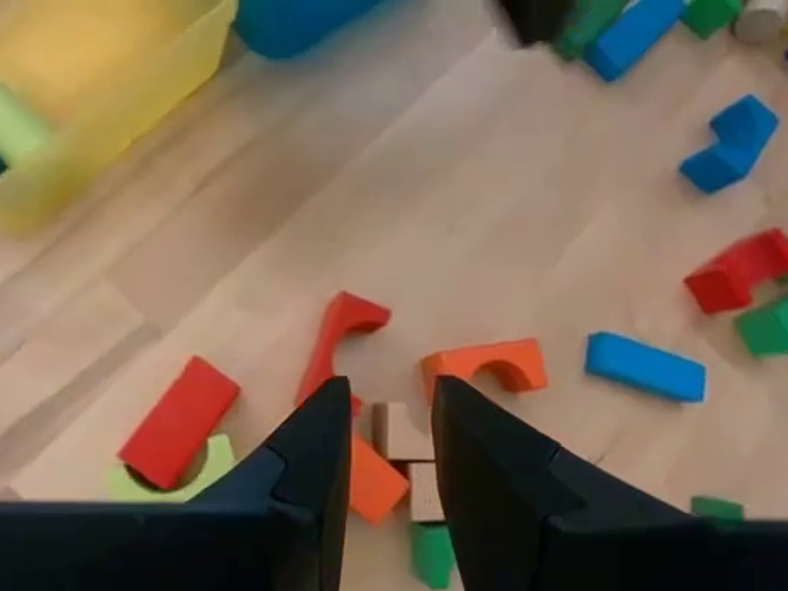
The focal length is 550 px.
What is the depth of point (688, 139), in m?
0.398
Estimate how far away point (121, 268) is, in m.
0.305
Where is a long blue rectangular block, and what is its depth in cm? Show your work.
Position in the image: (622, 361)
Edges: (588, 349), (703, 385)
Size in pixels = √((703 - 588)² + (385 - 349)²) = 121 px
True size ≈ 7.7 cm
Depth = focal length · true size / size in pixels = 550 · 7.7 / 121 = 35.0 cm
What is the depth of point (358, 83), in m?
0.355
